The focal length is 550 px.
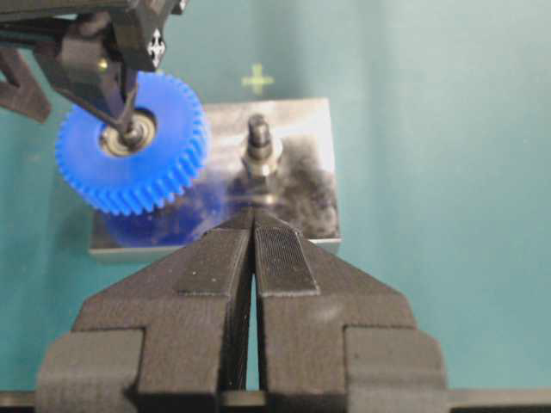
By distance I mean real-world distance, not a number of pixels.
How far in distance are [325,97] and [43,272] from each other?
196 millimetres

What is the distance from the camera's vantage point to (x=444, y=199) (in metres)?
0.312

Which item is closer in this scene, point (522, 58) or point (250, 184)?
point (250, 184)

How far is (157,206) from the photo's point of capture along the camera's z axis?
0.984ft

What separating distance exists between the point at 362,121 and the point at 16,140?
8.44 inches

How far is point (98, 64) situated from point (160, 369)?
0.149 m

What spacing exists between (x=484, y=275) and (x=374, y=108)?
0.118m

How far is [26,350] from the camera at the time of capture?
288 millimetres

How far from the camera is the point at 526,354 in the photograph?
277 millimetres

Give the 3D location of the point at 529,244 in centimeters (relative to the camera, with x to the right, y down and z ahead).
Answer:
(14.5, 2.3, 30.0)

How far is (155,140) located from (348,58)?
6.00 inches

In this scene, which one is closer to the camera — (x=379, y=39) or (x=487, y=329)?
(x=487, y=329)

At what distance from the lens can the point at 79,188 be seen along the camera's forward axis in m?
0.259

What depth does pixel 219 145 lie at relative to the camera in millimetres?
313

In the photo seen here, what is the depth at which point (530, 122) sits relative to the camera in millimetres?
330

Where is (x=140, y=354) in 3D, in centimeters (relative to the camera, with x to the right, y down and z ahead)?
(-1.6, 2.0, 7.1)

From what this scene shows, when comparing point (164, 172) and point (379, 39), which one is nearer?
point (164, 172)

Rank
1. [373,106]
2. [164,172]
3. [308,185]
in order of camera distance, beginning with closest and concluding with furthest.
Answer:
[164,172] < [308,185] < [373,106]

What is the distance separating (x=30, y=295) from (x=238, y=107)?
157mm

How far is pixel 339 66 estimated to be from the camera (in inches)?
13.82

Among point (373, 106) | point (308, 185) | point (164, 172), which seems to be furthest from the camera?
point (373, 106)

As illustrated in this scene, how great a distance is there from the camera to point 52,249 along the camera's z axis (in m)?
0.310

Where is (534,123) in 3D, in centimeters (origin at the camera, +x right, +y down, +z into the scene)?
(16.2, -4.8, 33.0)
